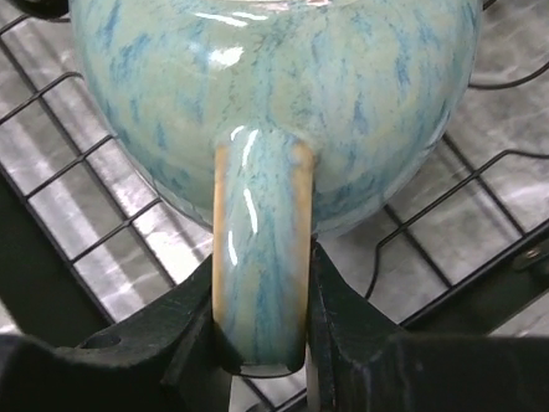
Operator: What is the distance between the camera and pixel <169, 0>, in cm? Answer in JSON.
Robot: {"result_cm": 9.3}
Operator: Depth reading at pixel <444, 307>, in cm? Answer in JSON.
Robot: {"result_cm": 18.8}
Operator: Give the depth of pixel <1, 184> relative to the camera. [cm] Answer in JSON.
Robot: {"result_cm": 21.1}
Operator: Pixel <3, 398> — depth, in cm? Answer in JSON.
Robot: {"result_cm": 3.7}
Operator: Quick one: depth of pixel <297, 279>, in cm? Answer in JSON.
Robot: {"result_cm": 9.3}
